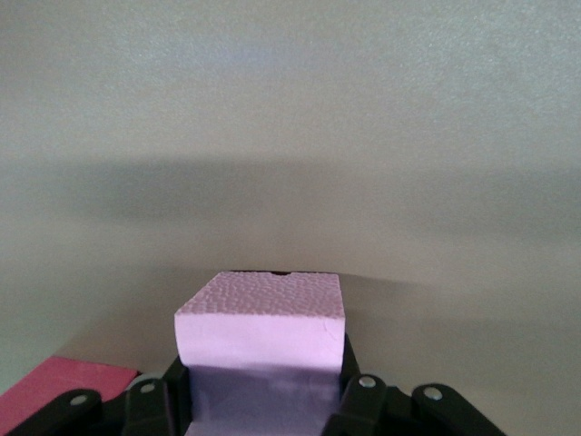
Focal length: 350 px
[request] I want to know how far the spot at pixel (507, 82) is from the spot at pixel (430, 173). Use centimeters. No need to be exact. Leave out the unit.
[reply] 5
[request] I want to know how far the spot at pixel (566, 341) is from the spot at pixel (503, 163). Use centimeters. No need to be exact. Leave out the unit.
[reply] 10
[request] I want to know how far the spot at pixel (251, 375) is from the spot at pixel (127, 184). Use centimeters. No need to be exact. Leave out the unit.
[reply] 12
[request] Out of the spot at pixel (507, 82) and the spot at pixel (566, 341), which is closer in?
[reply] spot at pixel (507, 82)
